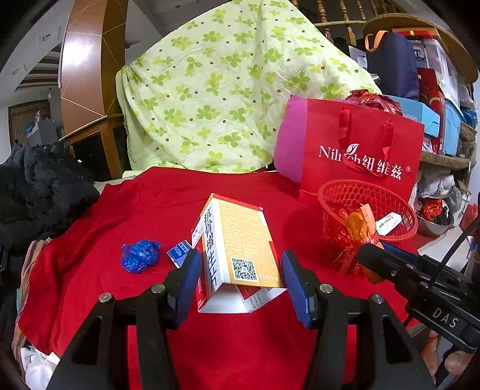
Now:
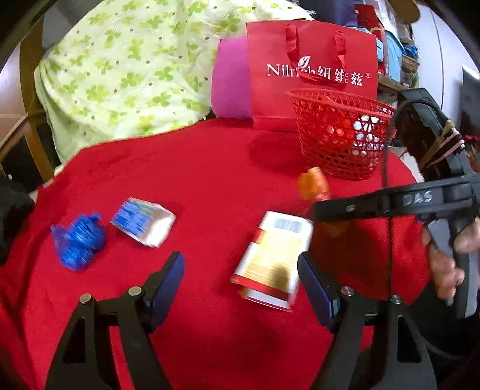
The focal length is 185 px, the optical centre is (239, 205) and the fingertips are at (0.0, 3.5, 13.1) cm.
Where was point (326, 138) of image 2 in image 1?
[338, 241]
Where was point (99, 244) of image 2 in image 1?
[153, 262]
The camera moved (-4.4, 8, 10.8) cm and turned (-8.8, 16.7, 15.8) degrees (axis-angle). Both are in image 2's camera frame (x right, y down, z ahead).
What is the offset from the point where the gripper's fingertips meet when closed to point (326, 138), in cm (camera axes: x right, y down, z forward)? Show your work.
Match in image 1: (338, 241)
Lens distortion: too large to triangulate
Estimated depth: about 25.0 cm
Right of the camera: about 13.5 cm
Down from the camera: about -10.5 cm
Offset = (right, down, depth) - fingertips = (13.5, -10.5, 25.0) - (0.0, 3.5, 13.1) = (13.5, -14.0, 11.9) cm
Between the fingers? no
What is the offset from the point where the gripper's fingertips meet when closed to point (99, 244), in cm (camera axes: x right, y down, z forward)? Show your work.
Match in image 1: (153, 262)
Lens distortion: too large to triangulate
Estimated depth: about 22.8 cm
Right of the camera: about -22.5 cm
Down from the camera: about 6.3 cm
Offset = (right, down, depth) - fingertips = (-22.5, 6.3, 22.8) - (0.0, 3.5, 13.1) = (-22.5, 2.8, 9.7) cm
Between the fingers? no
